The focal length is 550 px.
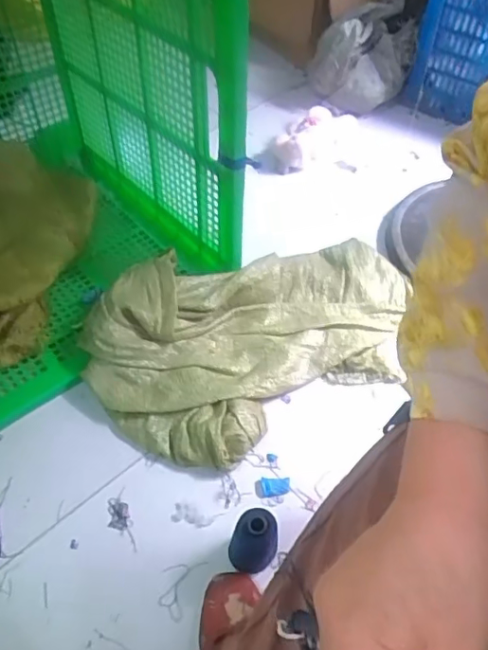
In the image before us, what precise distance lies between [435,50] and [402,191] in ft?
1.165

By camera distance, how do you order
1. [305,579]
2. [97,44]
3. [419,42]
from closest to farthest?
[305,579] → [97,44] → [419,42]

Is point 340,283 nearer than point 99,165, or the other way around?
point 340,283

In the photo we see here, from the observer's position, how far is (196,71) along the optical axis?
2.586ft

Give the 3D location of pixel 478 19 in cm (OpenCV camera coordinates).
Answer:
(54.2, -70.8, 127.4)

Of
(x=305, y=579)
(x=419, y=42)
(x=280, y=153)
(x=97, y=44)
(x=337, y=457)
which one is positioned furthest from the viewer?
(x=419, y=42)

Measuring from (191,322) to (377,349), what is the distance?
0.329 metres

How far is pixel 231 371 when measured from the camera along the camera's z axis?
0.916 m

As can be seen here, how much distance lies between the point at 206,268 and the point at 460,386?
0.845m

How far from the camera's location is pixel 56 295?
1.047 meters

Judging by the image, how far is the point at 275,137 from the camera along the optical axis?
144.2 cm

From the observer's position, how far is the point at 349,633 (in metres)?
0.225

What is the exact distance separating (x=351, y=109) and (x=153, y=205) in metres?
0.617

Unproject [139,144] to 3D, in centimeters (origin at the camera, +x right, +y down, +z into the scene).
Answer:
(-20.0, -34.6, 104.9)

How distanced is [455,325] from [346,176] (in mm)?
1154

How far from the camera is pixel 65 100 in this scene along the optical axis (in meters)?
1.175

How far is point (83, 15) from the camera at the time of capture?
95.6 centimetres

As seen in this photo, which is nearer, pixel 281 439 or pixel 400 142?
pixel 281 439

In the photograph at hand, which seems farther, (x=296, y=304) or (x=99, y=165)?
(x=99, y=165)

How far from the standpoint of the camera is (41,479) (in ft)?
2.715

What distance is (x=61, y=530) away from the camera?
0.784m

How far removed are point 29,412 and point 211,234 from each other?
1.478ft

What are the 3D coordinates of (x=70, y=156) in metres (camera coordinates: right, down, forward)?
(-0.399, -0.387, 1.255)
